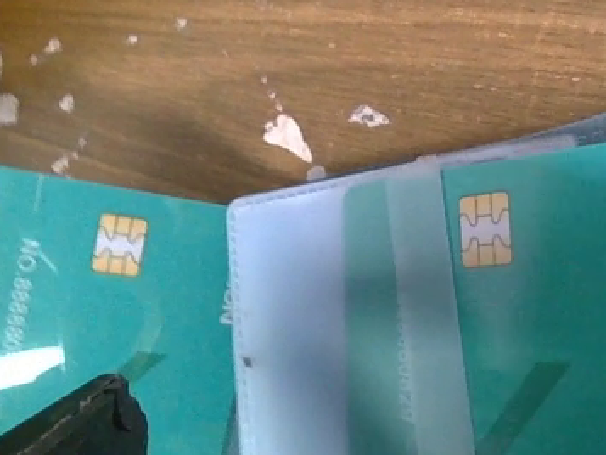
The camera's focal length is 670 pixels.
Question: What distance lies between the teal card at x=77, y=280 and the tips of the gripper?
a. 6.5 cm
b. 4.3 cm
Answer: a

